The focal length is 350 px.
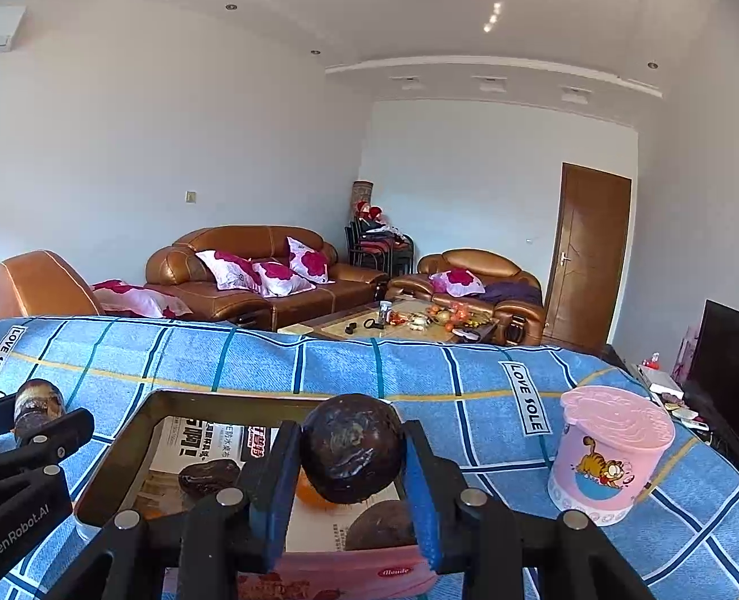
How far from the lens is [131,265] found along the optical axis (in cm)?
208.1

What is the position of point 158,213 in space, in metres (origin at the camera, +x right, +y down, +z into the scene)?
(-1.551, -0.692, 2.211)

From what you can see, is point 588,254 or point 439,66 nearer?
point 439,66

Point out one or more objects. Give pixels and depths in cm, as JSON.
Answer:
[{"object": "round dark fruit", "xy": [351, 432], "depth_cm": 10.1}, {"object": "pink cartoon cup", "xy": [611, 459], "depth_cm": 17.8}]

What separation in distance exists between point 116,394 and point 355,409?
29.2 cm

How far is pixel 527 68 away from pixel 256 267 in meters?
3.19

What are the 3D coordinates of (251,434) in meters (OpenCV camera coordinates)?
(-0.097, 0.110, 0.260)

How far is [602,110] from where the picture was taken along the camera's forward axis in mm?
2921

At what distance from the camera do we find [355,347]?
36.0cm

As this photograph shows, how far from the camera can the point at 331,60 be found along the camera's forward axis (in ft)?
10.78

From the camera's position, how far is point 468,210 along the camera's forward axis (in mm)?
4026

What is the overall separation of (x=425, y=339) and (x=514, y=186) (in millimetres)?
3020

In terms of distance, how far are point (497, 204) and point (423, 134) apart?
51.25 inches

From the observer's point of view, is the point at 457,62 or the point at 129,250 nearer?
the point at 129,250

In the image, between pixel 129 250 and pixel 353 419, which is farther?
pixel 129 250

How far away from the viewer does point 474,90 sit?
350.8 cm

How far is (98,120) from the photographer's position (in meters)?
1.57

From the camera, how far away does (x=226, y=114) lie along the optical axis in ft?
8.35
